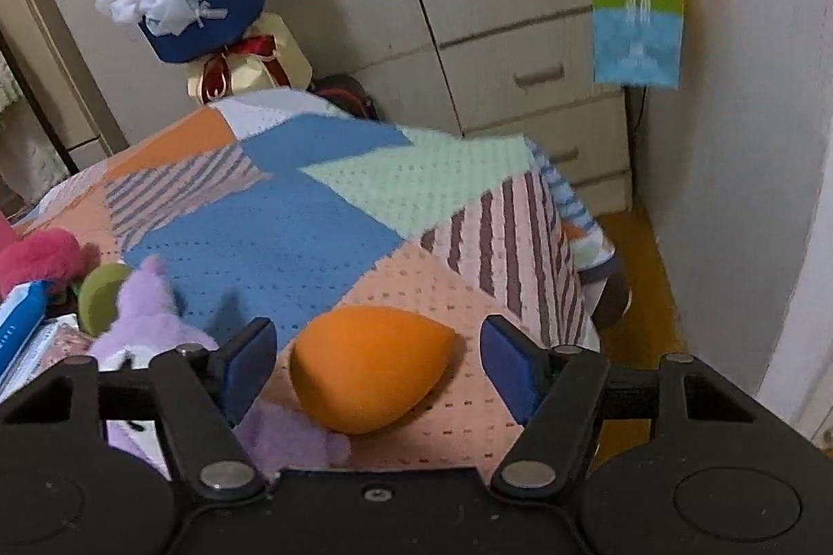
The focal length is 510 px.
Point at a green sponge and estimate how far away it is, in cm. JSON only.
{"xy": [97, 311], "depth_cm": 19.9}
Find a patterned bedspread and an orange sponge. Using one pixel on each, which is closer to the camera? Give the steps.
Patterned bedspread: pixel (284, 209), depth: about 26.7 cm
Orange sponge: pixel (363, 367), depth: about 14.1 cm
Compare the depths: 14.1 < 26.7
Closer to the camera: orange sponge
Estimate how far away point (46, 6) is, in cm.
101.0
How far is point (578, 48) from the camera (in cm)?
88.9
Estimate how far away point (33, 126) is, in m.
1.12
